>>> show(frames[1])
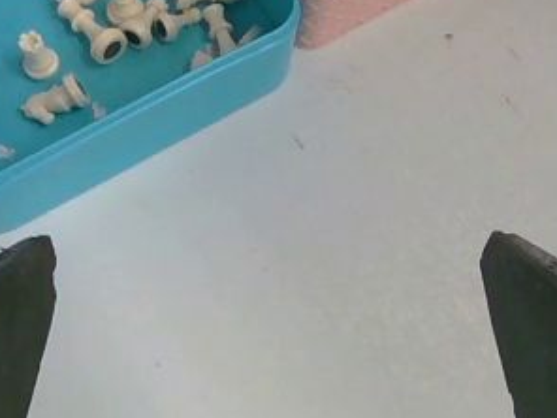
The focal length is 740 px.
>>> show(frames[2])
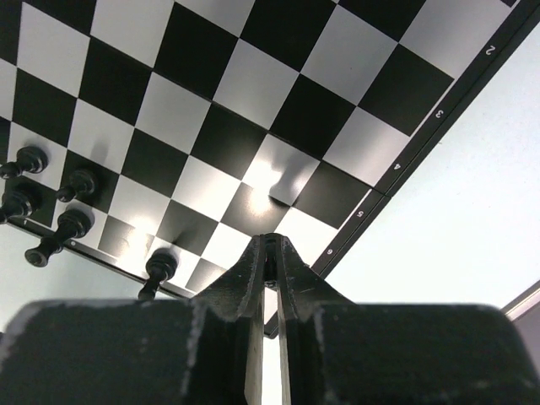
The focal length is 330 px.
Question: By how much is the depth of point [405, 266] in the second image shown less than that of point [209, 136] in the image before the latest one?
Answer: 15.3 cm

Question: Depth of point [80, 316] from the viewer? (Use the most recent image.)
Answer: 3.3 cm

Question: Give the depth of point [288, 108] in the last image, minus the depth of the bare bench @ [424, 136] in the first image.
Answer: -21.6 cm

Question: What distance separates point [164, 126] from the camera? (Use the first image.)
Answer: 34.0 cm

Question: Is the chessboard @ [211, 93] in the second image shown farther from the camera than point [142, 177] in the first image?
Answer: no

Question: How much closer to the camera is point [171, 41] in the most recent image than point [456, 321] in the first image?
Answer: 20.1 cm

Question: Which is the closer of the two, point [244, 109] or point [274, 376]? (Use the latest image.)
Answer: point [244, 109]

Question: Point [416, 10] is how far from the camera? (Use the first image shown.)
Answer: 39.8 cm

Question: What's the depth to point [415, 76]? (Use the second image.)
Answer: 14.9 cm

